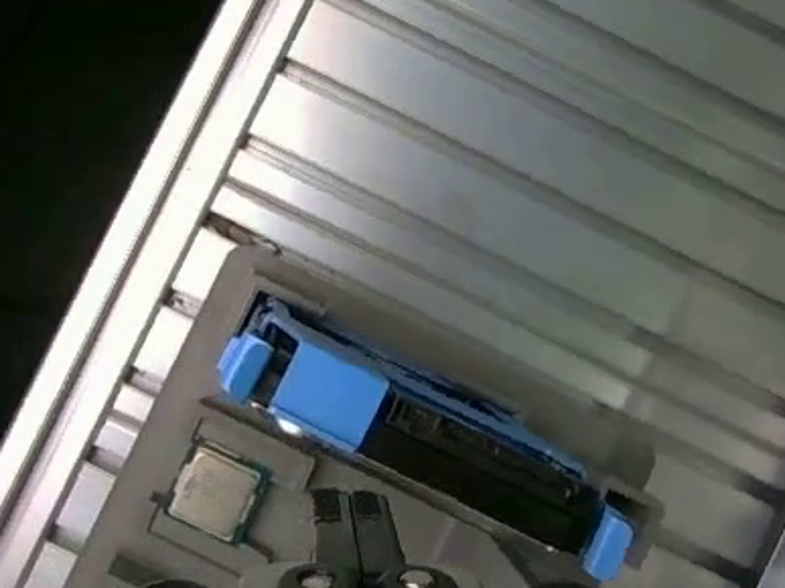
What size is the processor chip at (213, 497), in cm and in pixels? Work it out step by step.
Real size ~ 3.5 cm
Edge pixels: (199, 530), (233, 456)
Size in pixels = sqrt((233 - 199)**2 + (530 - 456)**2) = 81 px
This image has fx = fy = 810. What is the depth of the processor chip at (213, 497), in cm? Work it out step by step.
Depth = focal length * real size / size in pixels = 810 * 3.5 / 81 = 35.0 cm
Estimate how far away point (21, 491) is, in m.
0.367
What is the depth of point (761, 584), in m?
0.361
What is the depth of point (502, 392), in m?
0.364
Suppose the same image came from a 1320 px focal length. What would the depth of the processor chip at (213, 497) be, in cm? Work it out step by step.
Depth = focal length * real size / size in pixels = 1320 * 3.5 / 81 = 57.0 cm
